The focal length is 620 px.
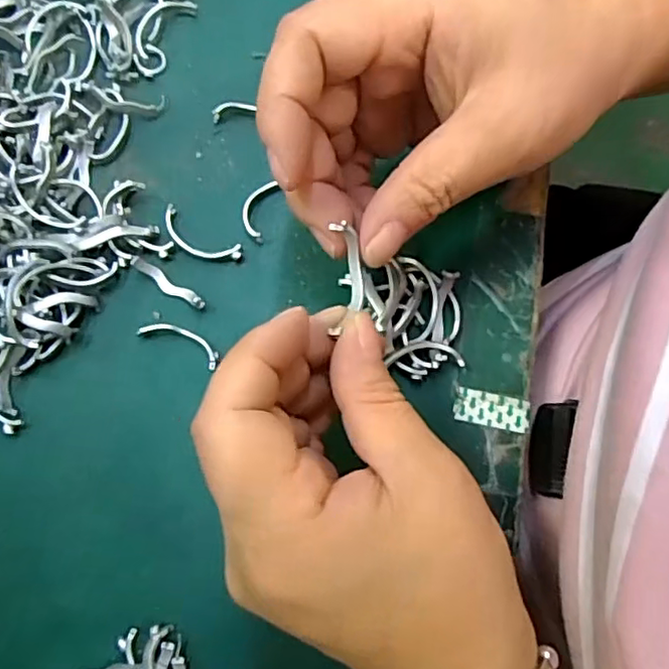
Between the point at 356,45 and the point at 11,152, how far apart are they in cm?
15.3

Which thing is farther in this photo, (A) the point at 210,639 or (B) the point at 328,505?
(A) the point at 210,639

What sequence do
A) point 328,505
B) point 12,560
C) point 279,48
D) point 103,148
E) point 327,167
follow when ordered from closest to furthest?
point 328,505 → point 279,48 → point 327,167 → point 12,560 → point 103,148

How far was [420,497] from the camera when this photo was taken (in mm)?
157

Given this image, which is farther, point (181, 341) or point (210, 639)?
point (181, 341)

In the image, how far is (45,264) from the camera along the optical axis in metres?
0.227

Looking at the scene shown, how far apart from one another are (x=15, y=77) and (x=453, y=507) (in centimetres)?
24.9

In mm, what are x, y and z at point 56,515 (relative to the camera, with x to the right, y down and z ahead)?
(-101, 66, 220)

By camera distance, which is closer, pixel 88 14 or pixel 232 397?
pixel 232 397

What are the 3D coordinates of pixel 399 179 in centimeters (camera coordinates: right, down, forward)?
(2.0, -4.7, 18.9)

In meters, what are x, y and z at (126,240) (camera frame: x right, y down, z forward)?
(-0.082, -0.037, 0.242)

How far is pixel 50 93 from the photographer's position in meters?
0.257

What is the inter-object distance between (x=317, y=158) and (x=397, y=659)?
14.2 cm

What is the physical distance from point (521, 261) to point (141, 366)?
0.155 m

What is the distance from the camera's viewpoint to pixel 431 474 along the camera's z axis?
0.163 meters

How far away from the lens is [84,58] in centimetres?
26.6

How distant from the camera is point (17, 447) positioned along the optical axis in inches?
8.87

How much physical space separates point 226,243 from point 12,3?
0.146m

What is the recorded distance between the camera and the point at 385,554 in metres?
0.145

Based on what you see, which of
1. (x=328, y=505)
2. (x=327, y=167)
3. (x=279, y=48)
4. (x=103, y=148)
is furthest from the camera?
(x=103, y=148)

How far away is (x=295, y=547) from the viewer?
0.461 ft

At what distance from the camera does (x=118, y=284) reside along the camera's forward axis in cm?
24.3

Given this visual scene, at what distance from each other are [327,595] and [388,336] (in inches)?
4.43
